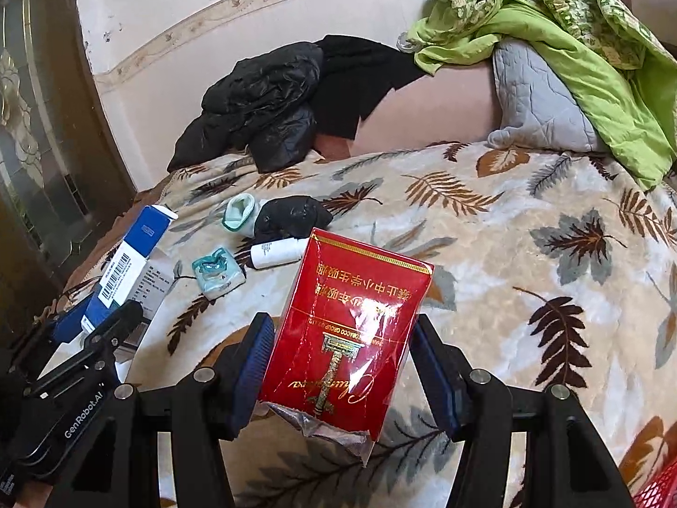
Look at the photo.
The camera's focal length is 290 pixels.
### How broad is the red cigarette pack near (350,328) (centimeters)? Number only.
5.0

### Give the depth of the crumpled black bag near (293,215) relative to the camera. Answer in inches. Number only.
13.7

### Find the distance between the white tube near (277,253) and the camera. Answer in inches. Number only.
13.7

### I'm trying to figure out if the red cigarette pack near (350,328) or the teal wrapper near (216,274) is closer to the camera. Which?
red cigarette pack

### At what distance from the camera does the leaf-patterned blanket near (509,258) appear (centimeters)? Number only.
27.9

